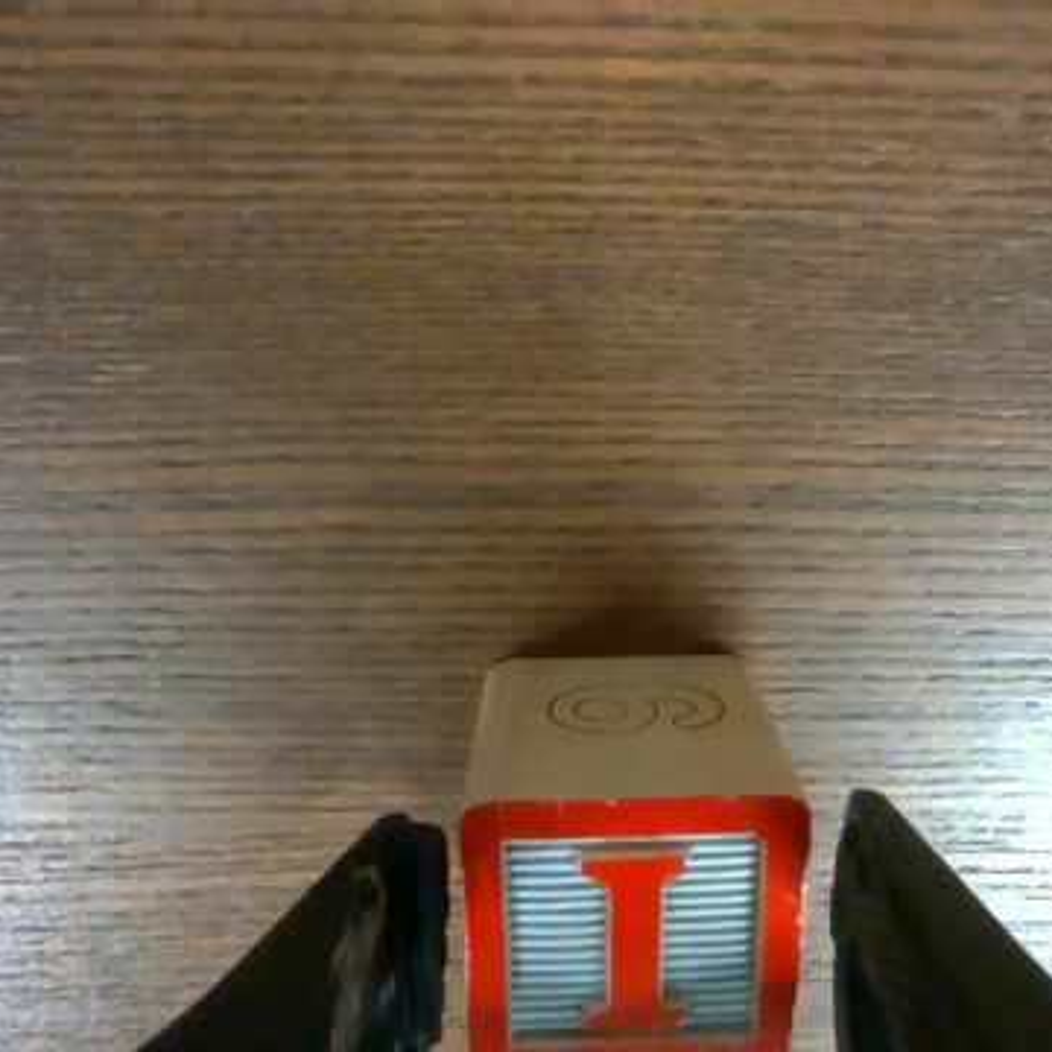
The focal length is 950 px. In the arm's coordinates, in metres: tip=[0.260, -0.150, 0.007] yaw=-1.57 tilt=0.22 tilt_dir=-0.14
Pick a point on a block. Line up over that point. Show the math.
Block: at (635, 802)
Going straight down, the gripper lands at: (597, 863)
Gap right in the picture ≈ 0.003 m
Gap up in the picture ≈ 0.012 m
Picture right, in the arm's axes = (cos(yaw), sin(yaw)) = (cos(-1.57), sin(-1.57)) = (0.001, -1.000)
Picture up, in the arm's axes = (-sin(yaw), cos(yaw)) = (1.000, 0.001)
Move = gap right × picture right + gap up × picture up = 0.003 × (0.001, -1.000) + 0.012 × (1.000, 0.001) = (0.012, -0.003) m
Goal = tip + move = (0.260, -0.150) + (0.012, -0.003) = (0.272, -0.153) m
Distance to move = √(0.012² + (-0.003)²) = 0.012 m
Lined up to begin with (within 0.02 m)? 0.012 < 0.02, so yes
